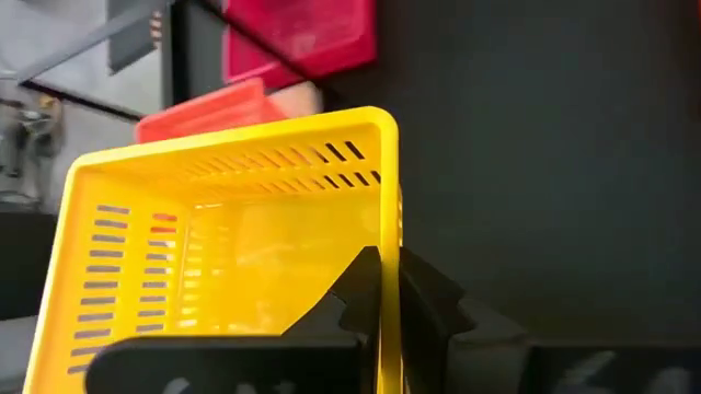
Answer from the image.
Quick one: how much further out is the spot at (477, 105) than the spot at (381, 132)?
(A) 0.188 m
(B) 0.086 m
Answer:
A
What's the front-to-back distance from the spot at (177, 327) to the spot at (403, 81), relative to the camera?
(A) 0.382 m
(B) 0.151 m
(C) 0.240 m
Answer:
B
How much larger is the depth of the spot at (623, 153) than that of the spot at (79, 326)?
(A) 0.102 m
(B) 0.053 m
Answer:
A
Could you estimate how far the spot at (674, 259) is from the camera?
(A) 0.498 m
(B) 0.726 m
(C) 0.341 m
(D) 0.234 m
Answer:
D
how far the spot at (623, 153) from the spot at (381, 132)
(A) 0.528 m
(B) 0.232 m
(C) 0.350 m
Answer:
B
